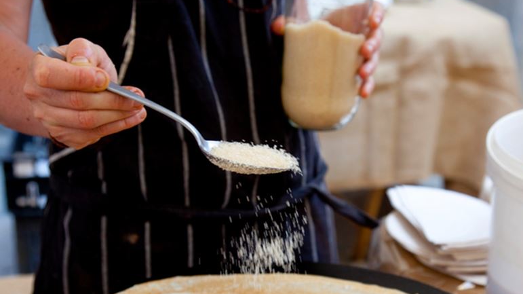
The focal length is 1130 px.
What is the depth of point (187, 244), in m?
1.200
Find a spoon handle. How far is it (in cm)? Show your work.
Position in the image: (132, 96)
Opposite edges: (39, 45), (204, 139)
Apparent span = sqrt((204 - 39)**2 + (139 - 45)**2) = 190 px
Real span ~ 15.6 cm
Depth = focal length * real span / apparent span = 1130 * 15.6 / 190 = 92.8 cm
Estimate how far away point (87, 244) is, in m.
1.194
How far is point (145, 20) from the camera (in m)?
1.120
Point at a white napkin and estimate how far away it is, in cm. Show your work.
Position in the image: (443, 215)
Opposite edges: (387, 193), (489, 233)
Apparent span = sqrt((489 - 387)**2 + (233 - 193)**2) = 110 px
Real span ~ 13.6 cm
Depth = focal length * real span / apparent span = 1130 * 13.6 / 110 = 139.7 cm
